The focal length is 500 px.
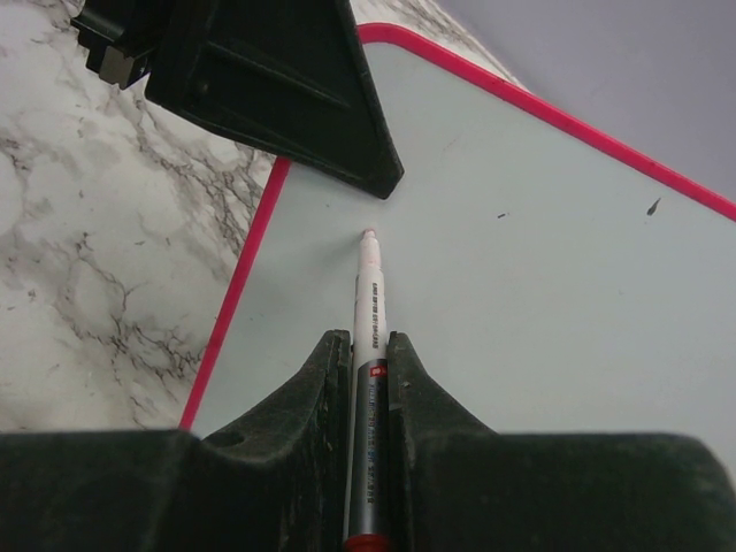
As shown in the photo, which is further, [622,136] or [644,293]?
[622,136]

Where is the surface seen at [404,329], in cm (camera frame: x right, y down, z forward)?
(1.7, 2.4, 22.5)

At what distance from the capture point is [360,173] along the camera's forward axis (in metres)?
0.181

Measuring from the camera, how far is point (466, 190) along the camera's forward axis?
0.638ft

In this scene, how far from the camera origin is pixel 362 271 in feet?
0.558

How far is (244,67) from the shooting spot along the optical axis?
5.94 inches

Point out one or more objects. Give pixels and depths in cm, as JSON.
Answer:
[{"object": "white marker", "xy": [367, 299], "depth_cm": 15.7}]

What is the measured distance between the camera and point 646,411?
0.831 ft

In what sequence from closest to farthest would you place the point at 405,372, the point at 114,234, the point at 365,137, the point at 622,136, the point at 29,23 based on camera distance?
the point at 405,372 < the point at 365,137 < the point at 114,234 < the point at 29,23 < the point at 622,136

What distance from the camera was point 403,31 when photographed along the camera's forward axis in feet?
0.542

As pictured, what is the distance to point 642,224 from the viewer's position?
202mm

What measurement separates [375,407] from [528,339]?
0.431 ft

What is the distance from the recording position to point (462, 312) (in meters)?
0.222

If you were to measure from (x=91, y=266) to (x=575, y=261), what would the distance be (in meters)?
0.320

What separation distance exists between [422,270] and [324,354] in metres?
0.093

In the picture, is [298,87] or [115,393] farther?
[115,393]

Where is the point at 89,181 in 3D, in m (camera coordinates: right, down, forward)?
(-0.209, -0.071, 0.381)

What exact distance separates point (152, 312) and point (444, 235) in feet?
0.806
